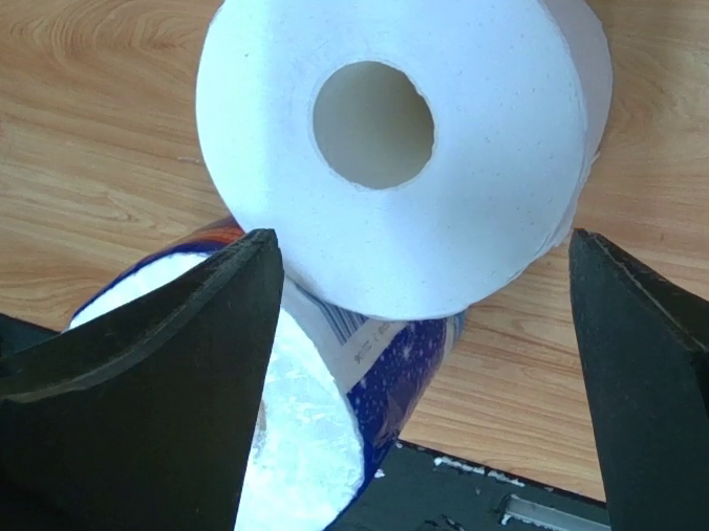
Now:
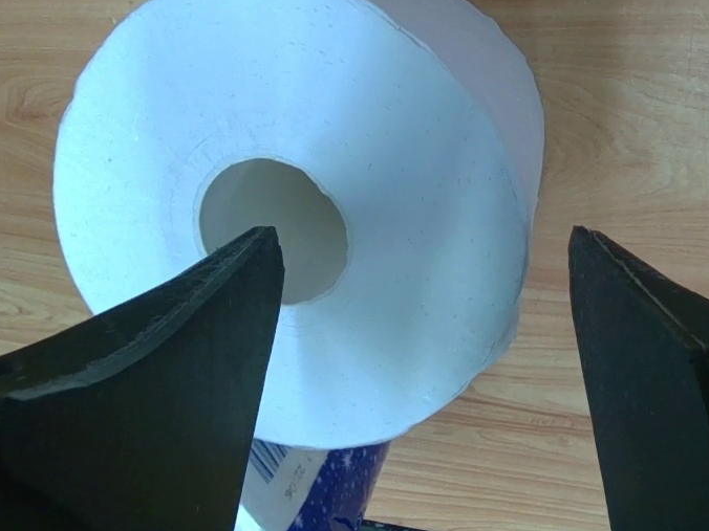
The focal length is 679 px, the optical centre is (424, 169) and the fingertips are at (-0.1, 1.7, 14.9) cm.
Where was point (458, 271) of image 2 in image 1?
[525, 169]
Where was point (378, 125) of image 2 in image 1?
[471, 38]
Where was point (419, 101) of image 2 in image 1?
[508, 20]
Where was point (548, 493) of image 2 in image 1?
[582, 436]
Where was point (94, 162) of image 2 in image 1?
[234, 56]
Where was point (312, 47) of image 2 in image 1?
out of view
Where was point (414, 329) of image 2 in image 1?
[483, 217]
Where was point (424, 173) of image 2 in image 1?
[506, 82]
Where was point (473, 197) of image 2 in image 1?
[544, 105]
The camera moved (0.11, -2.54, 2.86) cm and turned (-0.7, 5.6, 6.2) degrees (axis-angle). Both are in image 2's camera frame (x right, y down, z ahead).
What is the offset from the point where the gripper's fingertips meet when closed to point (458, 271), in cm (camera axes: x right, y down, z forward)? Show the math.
In image 1: (525, 169)
Lens distortion: small
With the camera's turn undone = (525, 169) rotated by (0.7, -5.6, -6.2) degrees = (457, 154)
Parallax in y = 154 - 271 = -117 px
Pixels from centre = 154 - 169 = -15 px
Depth = (focal length · move down - pixels from centre · move ahead) / parallax = (679 · (-2.54) - (-15) · 2.86) / (-117) = (-1724.66 - (-42.9)) / (-117) = -1681.76 / (-117) = 14.4 cm
Right of the camera = (x - centre x) · depth / focal length = (458 - 424) · 14.4 / 679 = 0.7 cm
Down from the camera = (y - centre y) · depth / focal length = (271 - 169) · 14.4 / 679 = 2.2 cm
From the fingertips = (right, down, depth) - fingertips = (0.7, 2.2, 14.4) - (-0.1, 1.7, 14.9) = (0.8, 0.5, -0.5) cm
Between the fingers? yes
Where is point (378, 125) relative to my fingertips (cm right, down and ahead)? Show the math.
In image 1: (471, 38)
Lens distortion: small
With the camera's turn undone = (471, 38) rotated by (0.7, -5.6, -6.2) degrees = (390, 29)
Parallax in y = 29 - 125 = -96 px
Pixels from centre = 29 - 169 = -140 px
Depth = (focal length · move down - pixels from centre · move ahead) / parallax = (679 · (-2.54) - (-140) · 2.86) / (-96) = (-1724.66 - (-400.4)) / (-96) = -1324.26 / (-96) = 13.8 cm
Right of the camera = (x - centre x) · depth / focal length = (378 - 424) · 13.8 / 679 = -0.9 cm
Down from the camera = (y - centre y) · depth / focal length = (125 - 169) · 13.8 / 679 = -0.9 cm
From the fingertips = (right, down, depth) - fingertips = (-0.9, -0.9, 13.8) - (-0.1, 1.7, 14.9) = (-0.8, -2.6, -1.1) cm
Between the fingers? no
